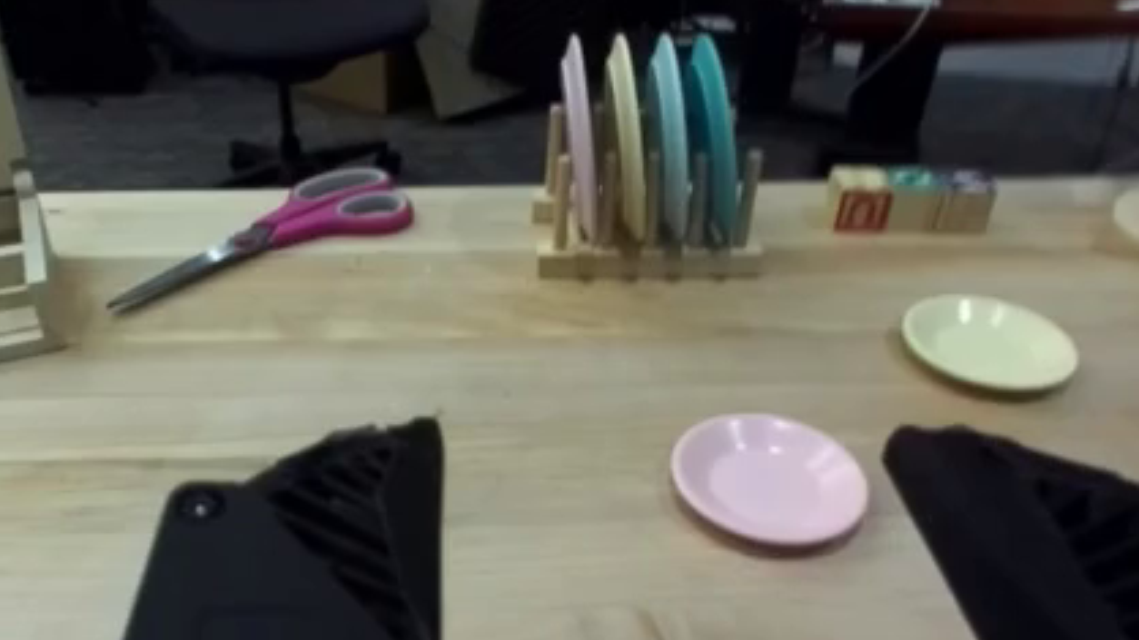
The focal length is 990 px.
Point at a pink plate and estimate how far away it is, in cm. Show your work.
Position in the image: (764, 475)
Edge pixels: (674, 448), (863, 510)
Span in the image = sqrt((863 - 674)**2 + (510 - 448)**2) = 199 px
True span ~ 7.9 cm
Depth = focal length * true span / span in the image = 990 * 7.9 / 199 = 39.3 cm
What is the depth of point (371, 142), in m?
2.624
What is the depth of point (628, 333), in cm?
52.2
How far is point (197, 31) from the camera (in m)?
1.888
